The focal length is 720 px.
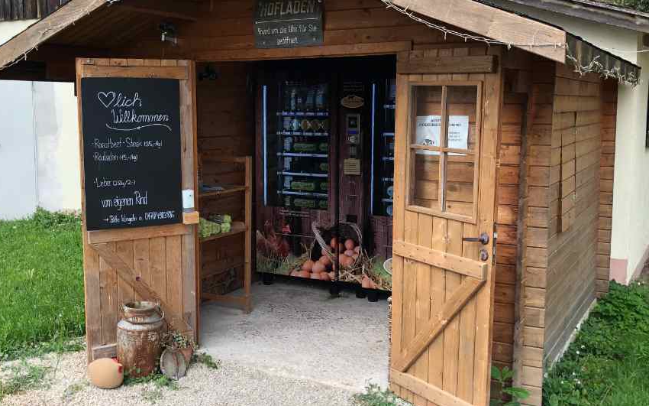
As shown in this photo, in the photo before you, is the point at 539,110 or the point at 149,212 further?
the point at 149,212

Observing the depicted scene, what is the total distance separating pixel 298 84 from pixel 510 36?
3711 millimetres

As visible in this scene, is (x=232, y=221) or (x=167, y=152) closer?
(x=167, y=152)

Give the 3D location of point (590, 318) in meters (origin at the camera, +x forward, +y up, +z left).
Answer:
(6.65, -1.04, -2.39)

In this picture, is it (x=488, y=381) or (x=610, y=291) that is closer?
(x=488, y=381)

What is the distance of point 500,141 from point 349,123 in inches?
110

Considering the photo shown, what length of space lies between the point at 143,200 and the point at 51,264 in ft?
10.7

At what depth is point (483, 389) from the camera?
4286 millimetres

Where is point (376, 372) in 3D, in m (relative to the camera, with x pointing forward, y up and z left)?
(5.27, -1.22, -0.37)

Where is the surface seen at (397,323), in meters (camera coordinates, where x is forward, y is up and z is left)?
(4.78, -0.79, -0.47)

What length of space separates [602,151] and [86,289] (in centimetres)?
476

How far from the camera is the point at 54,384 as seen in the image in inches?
199

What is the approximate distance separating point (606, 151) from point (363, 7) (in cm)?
329

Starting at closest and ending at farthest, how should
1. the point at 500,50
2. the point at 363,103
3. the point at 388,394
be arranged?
the point at 500,50
the point at 388,394
the point at 363,103

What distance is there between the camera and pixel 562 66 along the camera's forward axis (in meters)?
4.57

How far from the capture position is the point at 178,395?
16.1 ft

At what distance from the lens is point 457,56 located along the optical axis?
13.9 ft

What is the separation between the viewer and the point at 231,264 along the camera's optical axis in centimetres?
711

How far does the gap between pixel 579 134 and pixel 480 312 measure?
2.05 metres

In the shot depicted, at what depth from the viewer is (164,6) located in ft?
16.7

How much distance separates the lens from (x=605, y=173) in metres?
6.90

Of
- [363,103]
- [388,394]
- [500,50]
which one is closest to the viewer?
[500,50]

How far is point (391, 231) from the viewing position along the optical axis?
23.0ft
